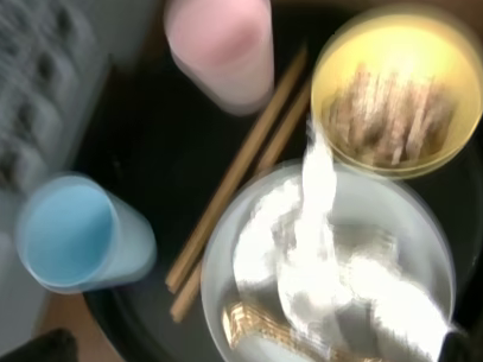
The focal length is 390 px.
Because of the crumpled white napkin @ (318, 253), which side of the frame is the safe lane, right or left? -> left
Would cropping away the left half of this picture keep the part of the crumpled white napkin @ (318, 253) in view? -> yes
In a horizontally flipped print of this photo, which half, right or left, should you tell a friend to check for the part of the yellow bowl @ (321, 84)? -> left
